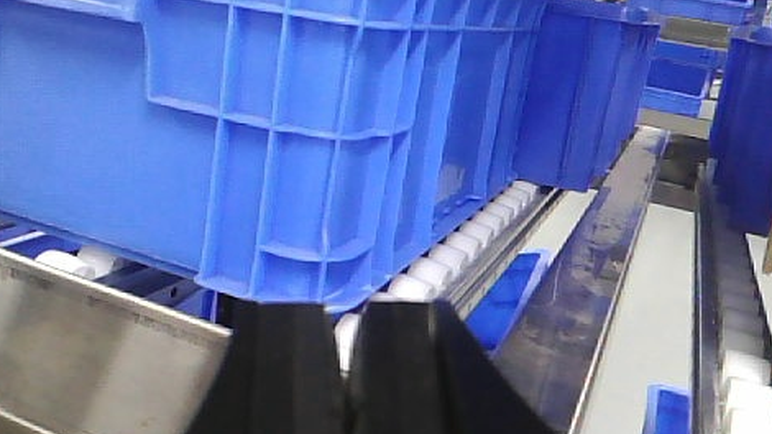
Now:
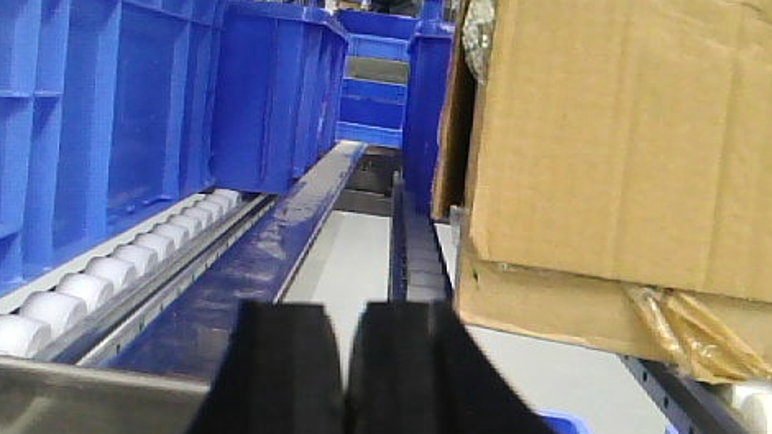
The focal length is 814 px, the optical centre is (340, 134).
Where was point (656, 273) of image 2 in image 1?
out of view
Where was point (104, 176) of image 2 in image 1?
[433, 190]
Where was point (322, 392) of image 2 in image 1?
on the gripper
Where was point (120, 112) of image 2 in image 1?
[448, 127]
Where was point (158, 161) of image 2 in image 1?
[472, 164]
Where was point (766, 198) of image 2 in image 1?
out of view
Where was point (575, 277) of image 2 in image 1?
out of view
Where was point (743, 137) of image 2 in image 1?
out of view
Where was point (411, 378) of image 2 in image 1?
on the gripper
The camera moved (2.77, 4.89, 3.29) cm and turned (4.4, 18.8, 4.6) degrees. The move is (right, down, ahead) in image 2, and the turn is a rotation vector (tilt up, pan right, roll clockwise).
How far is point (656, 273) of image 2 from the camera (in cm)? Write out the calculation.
In image 1: out of view, so can't triangulate
Depth: about 38.9 cm
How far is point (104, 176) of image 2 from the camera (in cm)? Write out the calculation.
In image 1: (433, 190)
Lens distortion: small
With the camera's turn undone = (433, 190) rotated by (-4.4, -18.8, -4.6) degrees = (170, 258)
Parallax in y = 258 - 176 = 82 px
Pixels from centre = 258 - 134 = 124 px
Depth = (focal length * move down - pixels from centre * move ahead) / parallax = (814 * 4.89 - 124 * 3.29) / 82 = (3980.46 - 407.96) / 82 = 3572.5 / 82 = 43.6 cm
